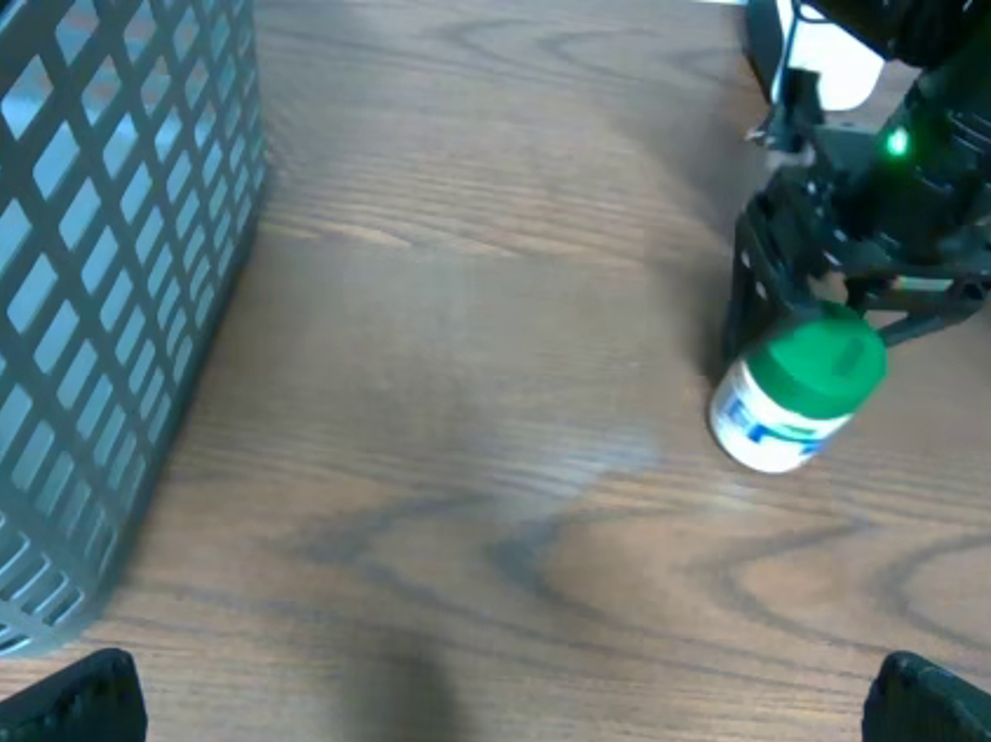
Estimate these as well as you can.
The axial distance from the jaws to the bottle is 270 millimeters.
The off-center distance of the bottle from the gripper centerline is 143 millimeters right.
